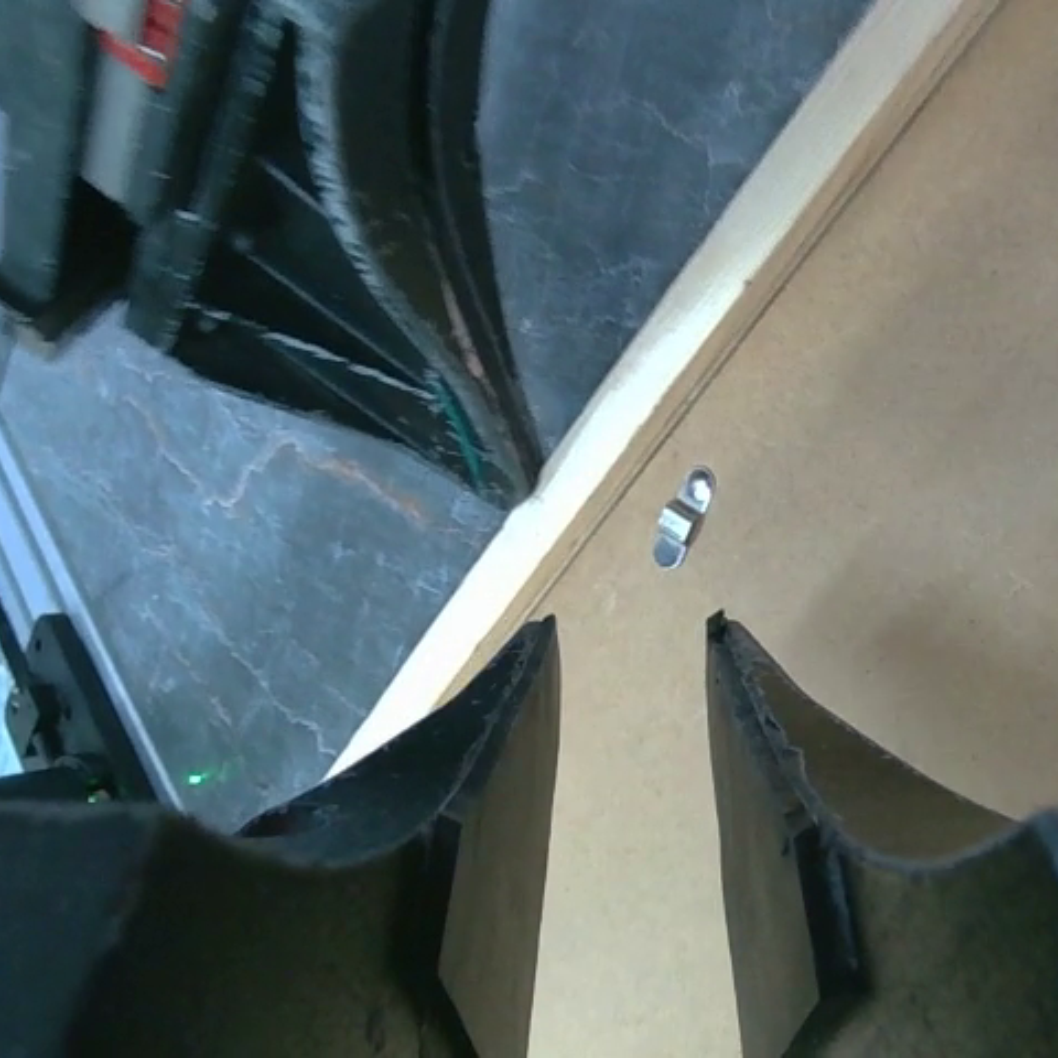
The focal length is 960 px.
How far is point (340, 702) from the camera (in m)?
0.295
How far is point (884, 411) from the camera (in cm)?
18.5
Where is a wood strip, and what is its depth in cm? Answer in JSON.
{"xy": [895, 65], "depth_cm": 16.4}
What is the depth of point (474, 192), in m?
0.173
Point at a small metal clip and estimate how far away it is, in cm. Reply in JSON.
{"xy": [682, 519], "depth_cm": 20.9}
